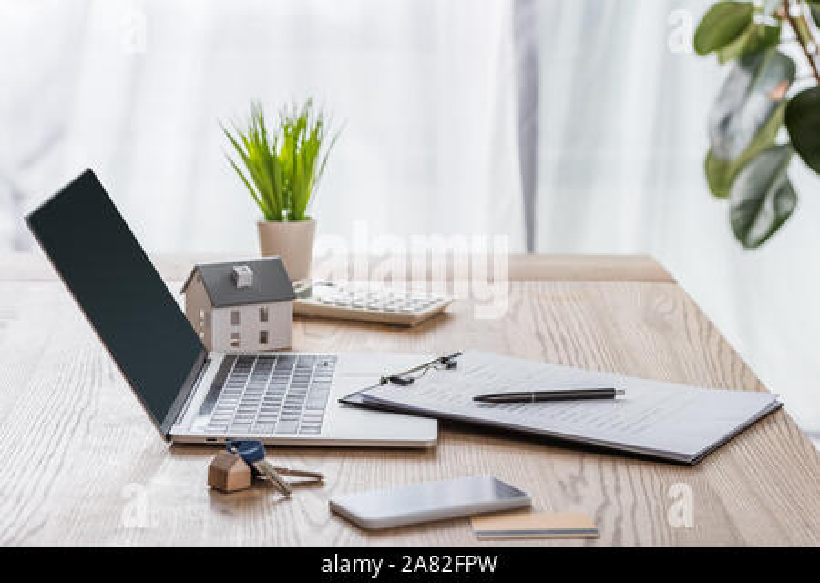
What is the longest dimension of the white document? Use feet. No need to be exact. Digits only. 1
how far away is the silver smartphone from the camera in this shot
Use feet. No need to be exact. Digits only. 4
